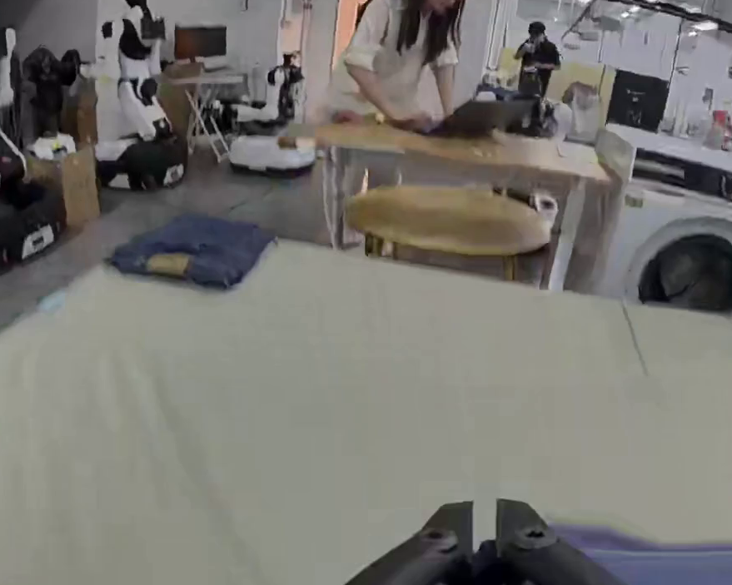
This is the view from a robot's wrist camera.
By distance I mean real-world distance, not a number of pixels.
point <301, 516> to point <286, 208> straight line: 109.8 in
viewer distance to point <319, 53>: 228.4 in
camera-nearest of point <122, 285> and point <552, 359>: Point <552, 359>
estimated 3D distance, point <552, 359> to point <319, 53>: 242.6 in
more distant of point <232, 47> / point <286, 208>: Point <232, 47>
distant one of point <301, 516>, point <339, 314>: Point <339, 314>
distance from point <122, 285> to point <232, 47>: 219.3 in
